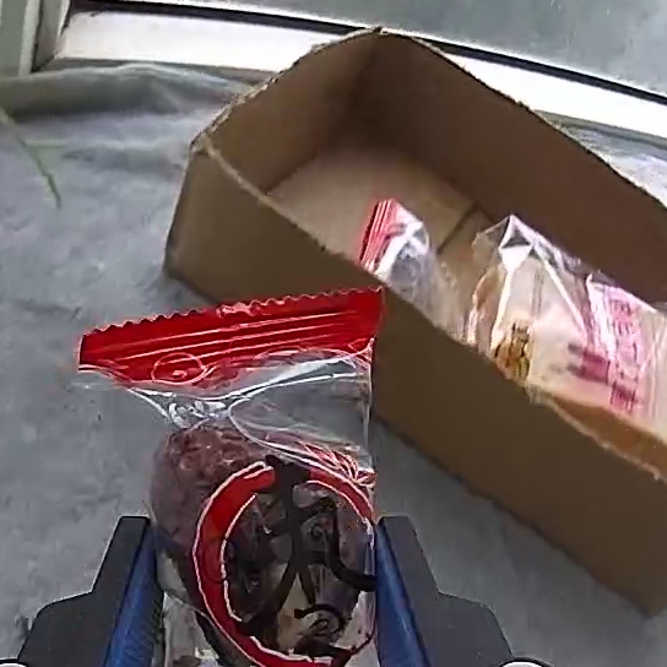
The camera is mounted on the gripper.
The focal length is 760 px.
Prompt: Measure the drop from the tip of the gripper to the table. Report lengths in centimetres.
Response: 9.8 centimetres

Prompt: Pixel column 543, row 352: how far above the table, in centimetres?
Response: 4.2 centimetres

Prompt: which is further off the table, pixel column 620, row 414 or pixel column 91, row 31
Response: pixel column 620, row 414

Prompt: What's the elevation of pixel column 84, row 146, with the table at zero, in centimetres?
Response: 0.0 centimetres

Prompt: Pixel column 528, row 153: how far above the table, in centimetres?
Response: 4.3 centimetres

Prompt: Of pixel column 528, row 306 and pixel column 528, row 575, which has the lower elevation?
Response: pixel column 528, row 575

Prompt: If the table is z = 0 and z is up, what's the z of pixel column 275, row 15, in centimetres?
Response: 2.5 centimetres

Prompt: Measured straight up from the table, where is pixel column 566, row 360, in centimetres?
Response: 4.2 centimetres

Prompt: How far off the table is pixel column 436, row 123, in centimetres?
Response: 2.9 centimetres

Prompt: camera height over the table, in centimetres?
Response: 21.8 centimetres

